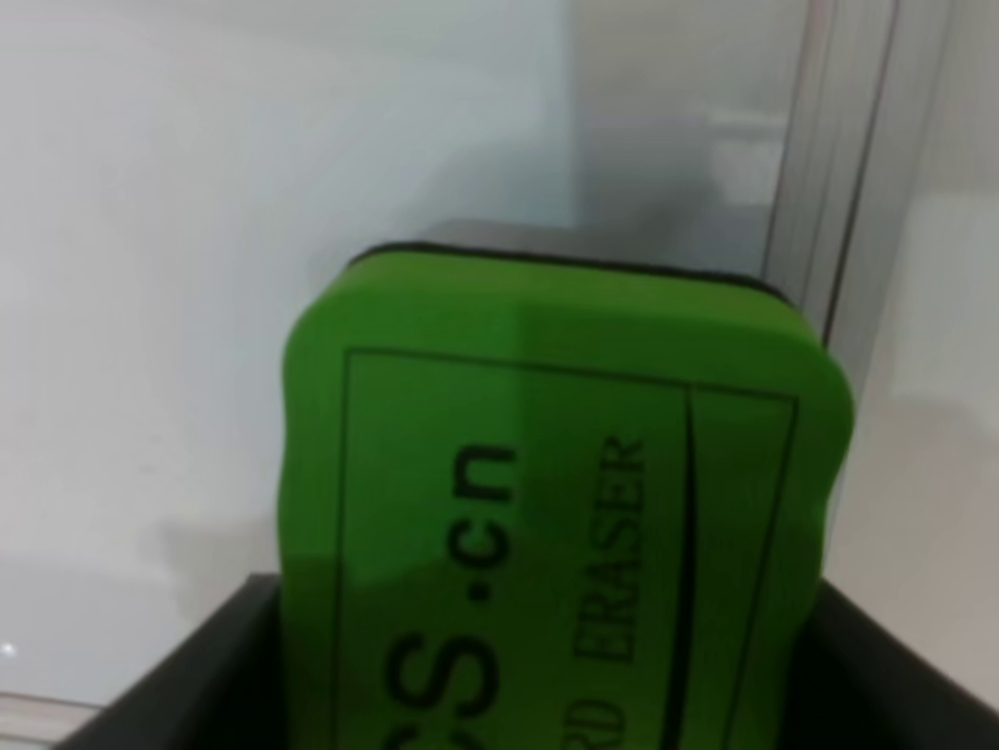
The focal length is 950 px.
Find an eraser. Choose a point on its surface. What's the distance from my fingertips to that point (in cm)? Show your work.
Where the fingertips would meet: at (523, 613), depth ≈ 12.0 cm
Eraser: at (562, 517), depth ≈ 9.6 cm
Ahead = object depth - fingertip depth = 9.6 - 12.0 = -2.4 cm
Right of the fingertips ≈ 0.4 cm
Down from the fingertips ≈ -1.6 cm
Total distance = sqrt(ahead^2 + right^2 + down^2) = sqrt((-2.4)^2 + 0.4^2 + (-1.6)^2) = 2.9 cm
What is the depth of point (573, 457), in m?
0.10
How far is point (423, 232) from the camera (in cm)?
14.1
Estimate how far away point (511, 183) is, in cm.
13.6
